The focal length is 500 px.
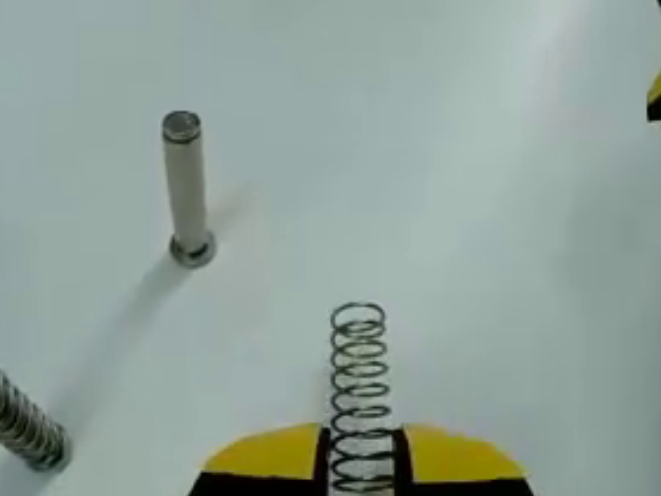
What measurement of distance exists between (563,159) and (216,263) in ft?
0.616

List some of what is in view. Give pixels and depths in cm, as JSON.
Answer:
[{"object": "spring", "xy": [1, 407], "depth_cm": 9.1}]

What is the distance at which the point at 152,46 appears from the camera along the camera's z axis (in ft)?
0.854

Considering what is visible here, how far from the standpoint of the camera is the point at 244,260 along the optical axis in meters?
0.179

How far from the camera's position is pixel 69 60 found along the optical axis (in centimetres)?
24.3

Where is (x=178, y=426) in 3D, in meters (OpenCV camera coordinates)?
(-0.046, 0.053, 0.138)

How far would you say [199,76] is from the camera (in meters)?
0.245

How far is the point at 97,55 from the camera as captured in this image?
0.816 feet

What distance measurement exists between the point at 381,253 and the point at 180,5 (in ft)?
0.749

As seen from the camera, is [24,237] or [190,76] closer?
[24,237]

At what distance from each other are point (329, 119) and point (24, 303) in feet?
0.525

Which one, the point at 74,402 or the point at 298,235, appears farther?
the point at 298,235

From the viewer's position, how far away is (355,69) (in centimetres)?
26.9

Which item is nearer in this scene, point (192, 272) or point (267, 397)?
point (267, 397)

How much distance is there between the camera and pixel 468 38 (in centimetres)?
31.9

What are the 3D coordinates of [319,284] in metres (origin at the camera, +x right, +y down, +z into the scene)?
(-0.004, 0.013, 0.177)

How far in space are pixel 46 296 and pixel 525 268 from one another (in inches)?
7.24

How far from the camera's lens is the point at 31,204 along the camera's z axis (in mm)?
179
